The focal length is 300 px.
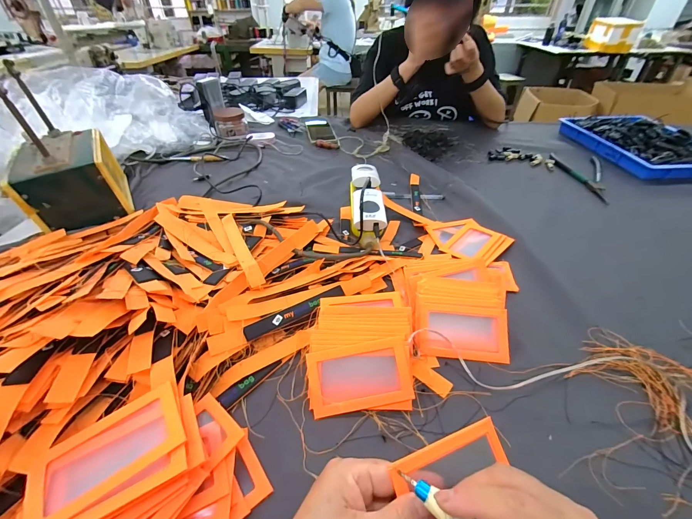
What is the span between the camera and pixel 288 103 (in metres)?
1.096

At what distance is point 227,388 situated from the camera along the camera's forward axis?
324mm

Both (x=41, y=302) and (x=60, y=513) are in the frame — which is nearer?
(x=60, y=513)

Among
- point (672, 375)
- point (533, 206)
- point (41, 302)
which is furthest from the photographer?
point (533, 206)

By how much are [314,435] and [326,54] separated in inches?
95.89

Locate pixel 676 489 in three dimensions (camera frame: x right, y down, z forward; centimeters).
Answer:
(28.7, 20.1, 26.5)

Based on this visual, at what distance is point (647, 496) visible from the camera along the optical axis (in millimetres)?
262

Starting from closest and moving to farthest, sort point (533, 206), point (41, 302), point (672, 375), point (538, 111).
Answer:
1. point (41, 302)
2. point (672, 375)
3. point (533, 206)
4. point (538, 111)

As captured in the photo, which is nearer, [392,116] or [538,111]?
[392,116]

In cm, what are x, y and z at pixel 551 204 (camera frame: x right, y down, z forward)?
(41.6, -11.1, 61.8)

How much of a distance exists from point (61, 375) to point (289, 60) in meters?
2.590

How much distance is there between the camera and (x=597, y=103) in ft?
6.780

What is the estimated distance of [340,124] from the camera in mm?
939

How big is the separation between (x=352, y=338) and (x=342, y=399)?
0.064 m

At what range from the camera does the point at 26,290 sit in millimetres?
324

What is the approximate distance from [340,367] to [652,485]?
29.4cm

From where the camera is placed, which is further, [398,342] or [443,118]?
[443,118]

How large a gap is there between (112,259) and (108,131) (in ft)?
1.533

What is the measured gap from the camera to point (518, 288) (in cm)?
44.6

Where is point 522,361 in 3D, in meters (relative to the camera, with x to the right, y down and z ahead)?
(0.209, 0.121, 0.362)

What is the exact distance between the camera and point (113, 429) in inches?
10.13

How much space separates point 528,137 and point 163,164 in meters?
1.015

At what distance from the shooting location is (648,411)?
313 mm
